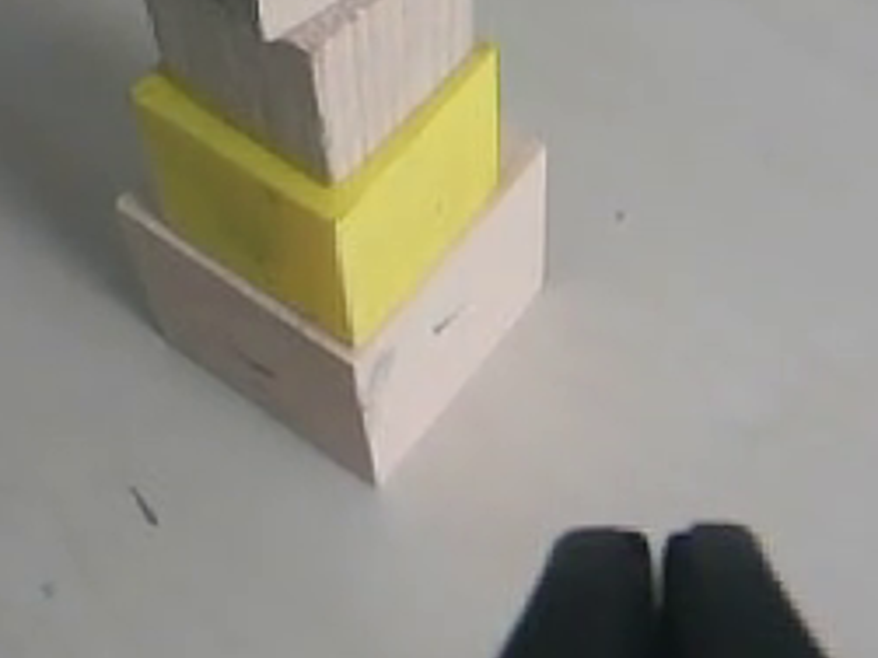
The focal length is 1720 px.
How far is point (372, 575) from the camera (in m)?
0.48
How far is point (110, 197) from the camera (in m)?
0.54
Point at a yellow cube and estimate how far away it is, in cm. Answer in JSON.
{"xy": [348, 246], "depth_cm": 38.4}
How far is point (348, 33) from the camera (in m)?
0.34
